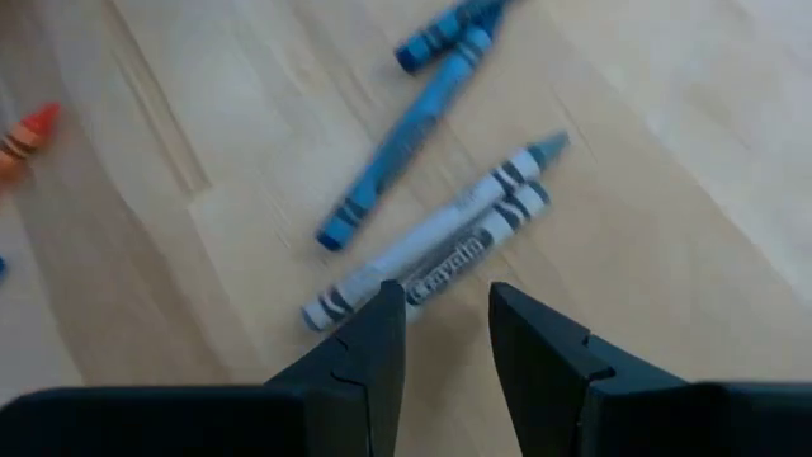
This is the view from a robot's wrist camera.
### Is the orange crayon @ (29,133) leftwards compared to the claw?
yes

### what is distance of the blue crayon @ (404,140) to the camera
about 125 mm

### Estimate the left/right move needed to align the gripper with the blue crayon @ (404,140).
left by 14 mm

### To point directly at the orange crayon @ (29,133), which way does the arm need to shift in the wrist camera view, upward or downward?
up

